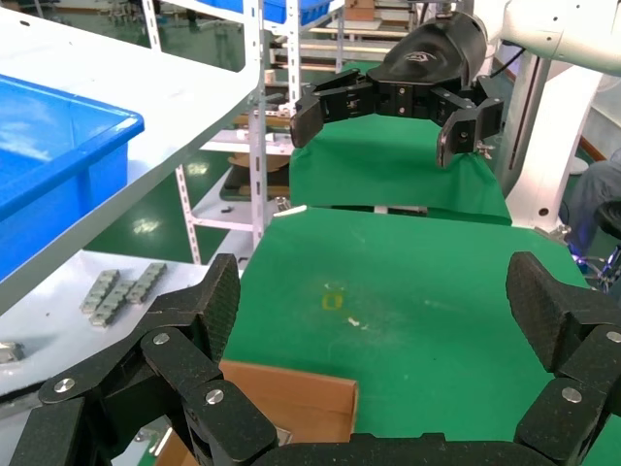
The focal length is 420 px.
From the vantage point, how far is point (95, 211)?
0.354 metres

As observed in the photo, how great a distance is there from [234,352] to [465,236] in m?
0.499

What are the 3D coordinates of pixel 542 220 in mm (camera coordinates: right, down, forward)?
(1070, -56, 1861)

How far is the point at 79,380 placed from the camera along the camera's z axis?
0.318ft

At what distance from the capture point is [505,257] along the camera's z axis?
0.759m

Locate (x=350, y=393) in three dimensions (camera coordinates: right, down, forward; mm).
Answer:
(47, 187, 485)

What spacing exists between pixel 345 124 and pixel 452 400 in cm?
104.9

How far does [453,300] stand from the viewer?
66.6 cm

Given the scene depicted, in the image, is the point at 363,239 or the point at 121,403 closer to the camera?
the point at 121,403

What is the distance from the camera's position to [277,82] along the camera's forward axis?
218.9cm

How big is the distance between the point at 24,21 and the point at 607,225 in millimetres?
1967

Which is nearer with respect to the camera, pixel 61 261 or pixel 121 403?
pixel 121 403

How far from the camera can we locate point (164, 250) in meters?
2.198

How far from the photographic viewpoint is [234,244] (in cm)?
200.8

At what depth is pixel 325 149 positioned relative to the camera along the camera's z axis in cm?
134.2

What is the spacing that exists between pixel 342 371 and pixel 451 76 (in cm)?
39.7

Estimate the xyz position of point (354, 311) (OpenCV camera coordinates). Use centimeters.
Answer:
(6.9, 12.1, 65.1)

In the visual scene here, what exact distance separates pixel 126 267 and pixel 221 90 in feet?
1.594

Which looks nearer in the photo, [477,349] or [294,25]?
[477,349]

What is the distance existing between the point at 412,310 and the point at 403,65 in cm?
42.3

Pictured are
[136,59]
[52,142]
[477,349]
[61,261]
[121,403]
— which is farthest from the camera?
[136,59]

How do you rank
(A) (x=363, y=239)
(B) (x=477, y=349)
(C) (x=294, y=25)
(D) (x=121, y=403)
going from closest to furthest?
(D) (x=121, y=403)
(B) (x=477, y=349)
(A) (x=363, y=239)
(C) (x=294, y=25)

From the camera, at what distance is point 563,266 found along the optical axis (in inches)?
28.86
